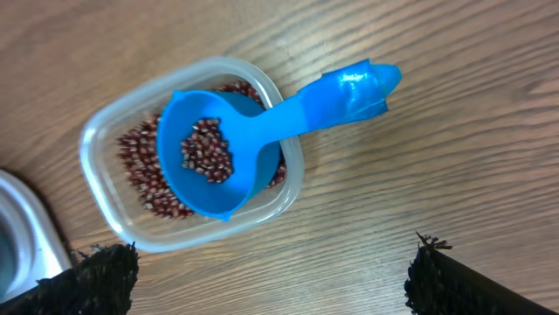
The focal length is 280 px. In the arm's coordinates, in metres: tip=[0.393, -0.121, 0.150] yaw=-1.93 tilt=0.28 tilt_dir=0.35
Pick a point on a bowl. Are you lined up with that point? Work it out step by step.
Bowl: at (160, 234)
Where the gripper would land: (304, 180)
Error right in the picture: about -0.115 m
Error up in the picture: about -0.056 m
Picture right, in the arm's axes = (cos(yaw), sin(yaw)) = (cos(-1.93), sin(-1.93)) = (-0.352, -0.936)
Picture up, in the arm's axes = (-sin(yaw), cos(yaw)) = (0.936, -0.352)
Move = error right * picture right + error up * picture up = -0.115 * (-0.352, -0.936) + (-0.056) * (0.936, -0.352) = (-0.012, 0.127) m
Goal = tip + move = (0.393, -0.121) + (-0.012, 0.127) = (0.381, 0.006) m
Length of the move = sqrt((-0.012)^2 + 0.127^2) = 0.128 m
Lined up (within 0.02 m)? 0.128 >= 0.02, so no
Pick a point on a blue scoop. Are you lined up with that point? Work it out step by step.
Blue scoop: at (342, 99)
Where the gripper would land: (304, 180)
Error right in the picture: about 0.021 m
Error up in the picture: about 0.052 m
Picture right, in the arm's axes = (cos(yaw), sin(yaw)) = (cos(-1.93), sin(-1.93)) = (-0.352, -0.936)
Picture up, in the arm's axes = (-sin(yaw), cos(yaw)) = (0.936, -0.352)
Move = error right * picture right + error up * picture up = 0.021 * (-0.352, -0.936) + 0.052 * (0.936, -0.352) = (0.041, -0.038) m
Goal = tip + move = (0.393, -0.121) + (0.041, -0.038) = (0.434, -0.159) m
Length of the move = sqrt(0.041^2 + (-0.038)^2) = 0.056 m
Lined up (within 0.02 m)? 0.056 >= 0.02, so no
